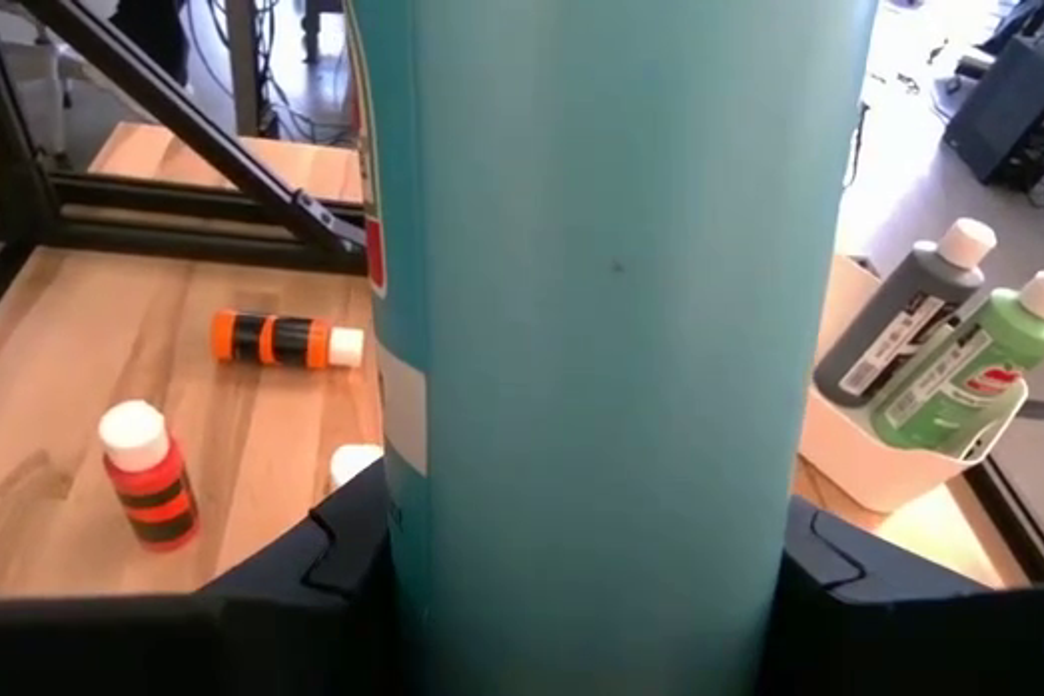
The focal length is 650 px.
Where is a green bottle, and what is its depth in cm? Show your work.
Pixel: (1011, 332)
Edge pixels: (956, 331), (1007, 390)
Size in pixels = sqrt((1007 - 956)**2 + (390 - 331)**2) = 78 px
Real size ~ 5.1 cm
Depth = focal length * real size / size in pixels = 650 * 5.1 / 78 = 42.5 cm
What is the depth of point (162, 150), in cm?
60.2
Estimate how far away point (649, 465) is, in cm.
5.5
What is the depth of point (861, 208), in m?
2.534
